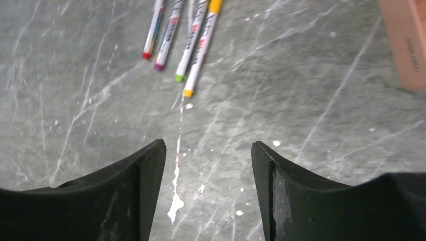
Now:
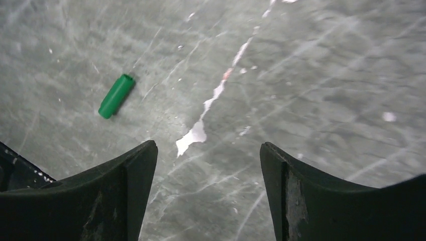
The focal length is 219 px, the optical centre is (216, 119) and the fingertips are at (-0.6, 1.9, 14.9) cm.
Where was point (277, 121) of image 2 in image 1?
[217, 174]
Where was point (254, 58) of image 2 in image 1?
[187, 144]
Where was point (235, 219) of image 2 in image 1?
out of view
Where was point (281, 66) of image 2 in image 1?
[203, 142]
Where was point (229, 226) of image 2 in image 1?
out of view
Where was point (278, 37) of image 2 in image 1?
[193, 128]
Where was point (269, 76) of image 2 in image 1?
[199, 151]
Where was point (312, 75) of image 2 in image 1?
[222, 139]
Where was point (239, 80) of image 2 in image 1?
[185, 160]
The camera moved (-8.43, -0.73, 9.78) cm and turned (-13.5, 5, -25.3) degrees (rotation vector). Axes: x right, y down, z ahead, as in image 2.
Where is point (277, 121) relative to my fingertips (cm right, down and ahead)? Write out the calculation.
In image 1: (217, 174)
Lens distortion: small
With the camera's turn undone = (217, 174) rotated by (13.5, -5, 25.3) degrees = (187, 114)
Parallax in x = 187 - 277 = -90 px
Pixels from centre = 187 - 216 = -29 px
Depth = (focal length × move right - pixels from centre × move ahead) / parallax = (219 × (-8.43) - (-29) × 9.78) / (-90) = (-1846.17 - (-283.62)) / (-90) = -1562.55 / (-90) = 17.4 cm
Right of the camera = (x - centre x) × depth / focal length = (277 - 216) × 17.4 / 219 = 4.8 cm
Down from the camera = (y - centre y) × depth / focal length = (121 - 119) × 17.4 / 219 = 0.2 cm
Offset = (right, down, depth) - fingertips = (4.8, 0.2, 17.4) - (-0.6, 1.9, 14.9) = (5.4, -1.7, 2.5) cm
Between the fingers? no
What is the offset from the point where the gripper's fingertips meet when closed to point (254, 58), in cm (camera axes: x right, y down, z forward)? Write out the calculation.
In image 1: (187, 144)
Lens distortion: small
With the camera's turn undone = (187, 144) rotated by (13.5, -5, 25.3) degrees = (171, 74)
Parallax in x = 171 - 254 = -83 px
Pixels from centre = 171 - 216 = -45 px
Depth = (focal length × move right - pixels from centre × move ahead) / parallax = (219 × (-8.43) - (-45) × 9.78) / (-83) = (-1846.17 - (-440.1)) / (-83) = -1406.07 / (-83) = 16.9 cm
Right of the camera = (x - centre x) × depth / focal length = (254 - 216) × 16.9 / 219 = 2.9 cm
Down from the camera = (y - centre y) × depth / focal length = (58 - 119) × 16.9 / 219 = -4.7 cm
Offset = (right, down, depth) - fingertips = (2.9, -4.7, 16.9) - (-0.6, 1.9, 14.9) = (3.5, -6.6, 2.0) cm
Between the fingers? no
